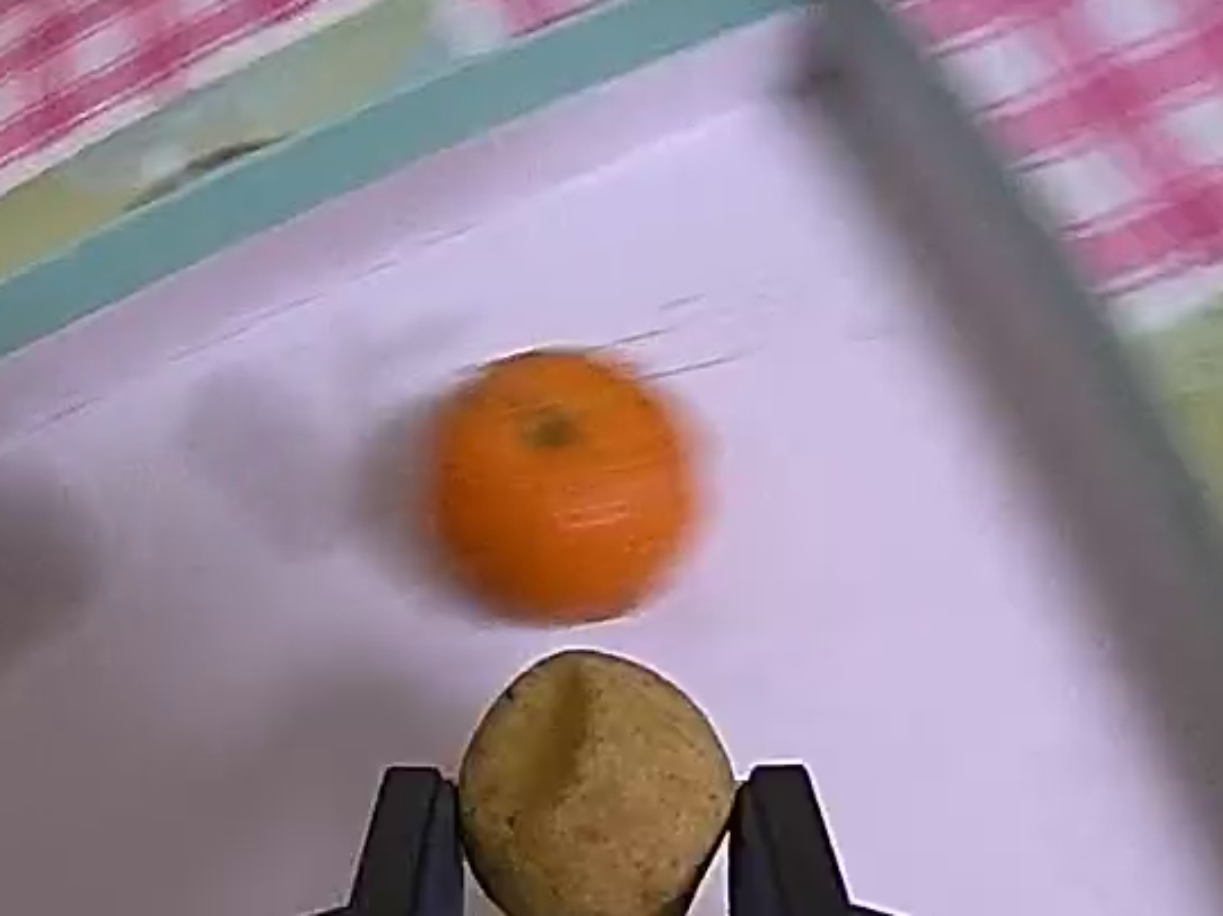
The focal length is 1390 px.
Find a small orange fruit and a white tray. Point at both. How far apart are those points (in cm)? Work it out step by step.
Small orange fruit: at (566, 496), depth ≈ 16.0 cm
White tray: at (77, 629), depth ≈ 19.9 cm
Difference in the image plane ≈ 7.7 cm
Depth difference = 19.9 − 16.0 = 3.9 cm
Distance = √(difference in the image plane² + depth difference²) = √(7.7² + 3.9²) = 8.6 cm
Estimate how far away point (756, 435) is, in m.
0.186
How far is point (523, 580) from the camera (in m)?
0.165
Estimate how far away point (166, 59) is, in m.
0.248
